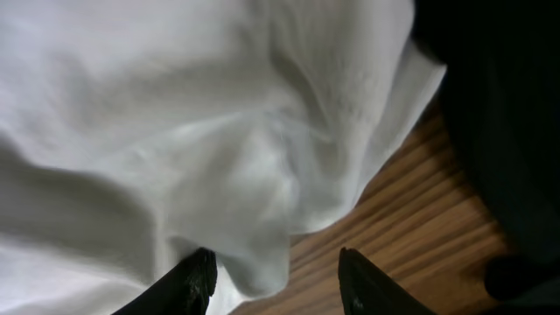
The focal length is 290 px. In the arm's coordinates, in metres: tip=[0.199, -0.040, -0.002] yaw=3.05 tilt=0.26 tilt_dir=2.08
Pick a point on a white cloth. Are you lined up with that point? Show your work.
White cloth: at (208, 117)
Spot straight below the gripper: (273, 238)
Offset right in the picture ≈ -0.016 m
Offset up in the picture ≈ 0.048 m
Picture right, in the arm's axes = (cos(yaw), sin(yaw)) = (cos(3.05), sin(3.05)) = (-0.996, 0.091)
Picture up, in the arm's axes = (-sin(yaw), cos(yaw)) = (-0.091, -0.996)
Move = offset right × picture right + offset up × picture up = -0.016 × (-0.996, 0.091) + 0.048 × (-0.091, -0.996) = (0.012, -0.049) m
New position = tip + move = (0.199, -0.040) + (0.012, -0.049) = (0.211, -0.089) m
Distance to move = √(0.012² + (-0.049)²) = 0.050 m
Lined up (within 0.02 m)? 0.050 ≥ 0.02, so no
